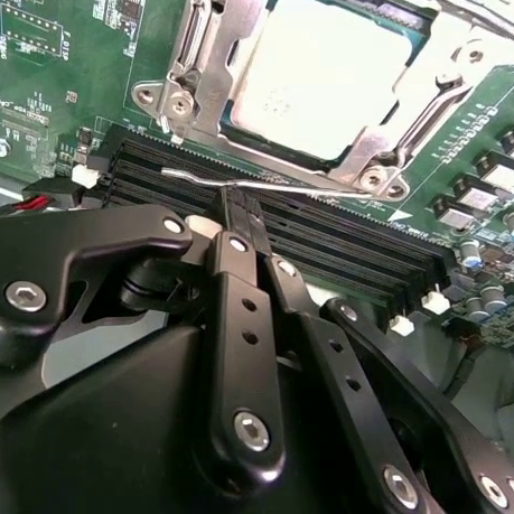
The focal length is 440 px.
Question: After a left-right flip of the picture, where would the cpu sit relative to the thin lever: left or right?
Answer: left

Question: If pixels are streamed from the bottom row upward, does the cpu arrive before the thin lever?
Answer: no

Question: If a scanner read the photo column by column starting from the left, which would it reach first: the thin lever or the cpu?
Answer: the thin lever

